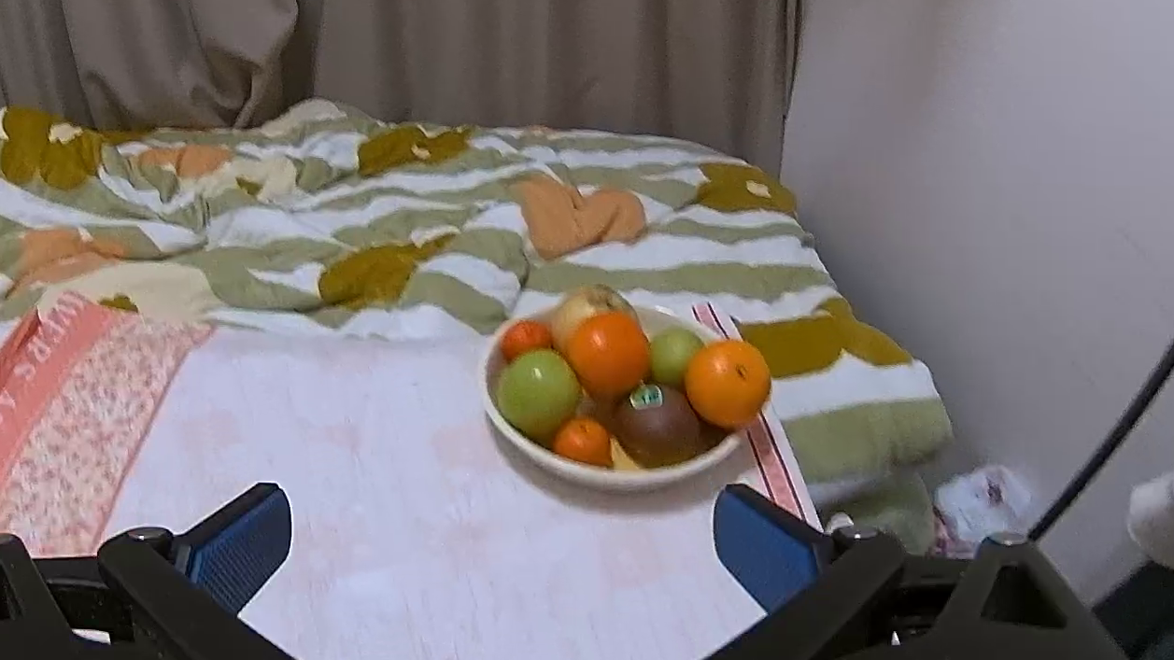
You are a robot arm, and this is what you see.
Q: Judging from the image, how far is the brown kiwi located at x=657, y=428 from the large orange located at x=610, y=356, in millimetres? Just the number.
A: 56
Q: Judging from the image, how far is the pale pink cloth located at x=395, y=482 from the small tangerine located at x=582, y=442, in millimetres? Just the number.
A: 126
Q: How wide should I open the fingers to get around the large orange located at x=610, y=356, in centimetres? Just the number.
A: 5.3
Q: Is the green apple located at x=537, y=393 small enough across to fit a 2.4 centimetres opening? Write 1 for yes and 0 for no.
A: 0
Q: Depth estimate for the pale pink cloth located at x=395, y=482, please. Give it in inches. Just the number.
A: 17.9
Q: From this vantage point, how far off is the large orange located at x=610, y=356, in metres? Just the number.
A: 0.454
